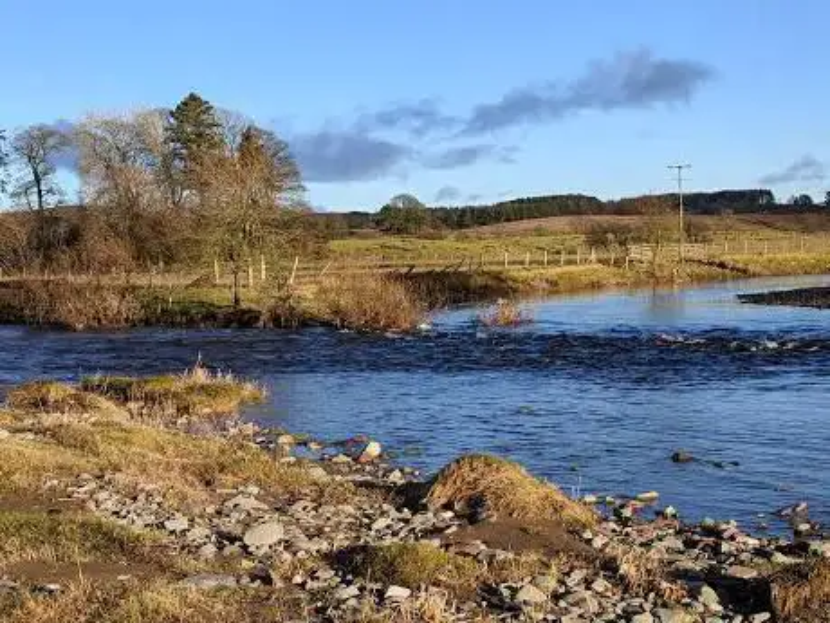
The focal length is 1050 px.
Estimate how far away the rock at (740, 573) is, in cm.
1128.1
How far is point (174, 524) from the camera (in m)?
12.43
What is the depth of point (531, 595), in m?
9.86
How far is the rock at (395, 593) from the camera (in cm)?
968.0
